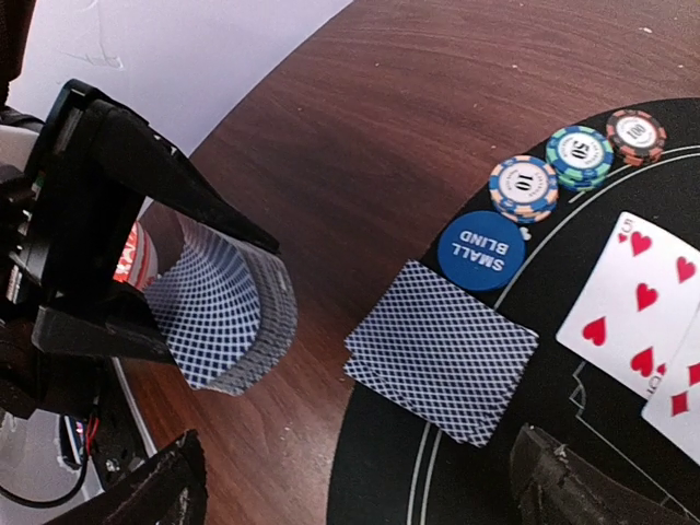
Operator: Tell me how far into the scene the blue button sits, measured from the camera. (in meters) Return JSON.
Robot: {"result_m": 0.193}
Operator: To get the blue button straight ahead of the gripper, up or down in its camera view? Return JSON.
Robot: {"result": "up"}
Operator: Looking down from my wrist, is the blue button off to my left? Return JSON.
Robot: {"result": false}
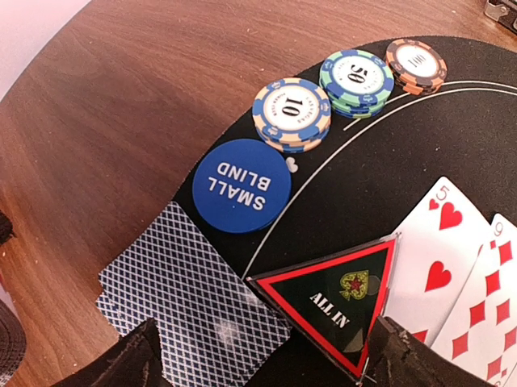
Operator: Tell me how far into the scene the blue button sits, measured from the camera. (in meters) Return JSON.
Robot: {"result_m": 0.130}
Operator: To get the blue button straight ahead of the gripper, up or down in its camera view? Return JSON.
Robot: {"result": "up"}
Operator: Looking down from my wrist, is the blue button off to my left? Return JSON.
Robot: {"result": true}
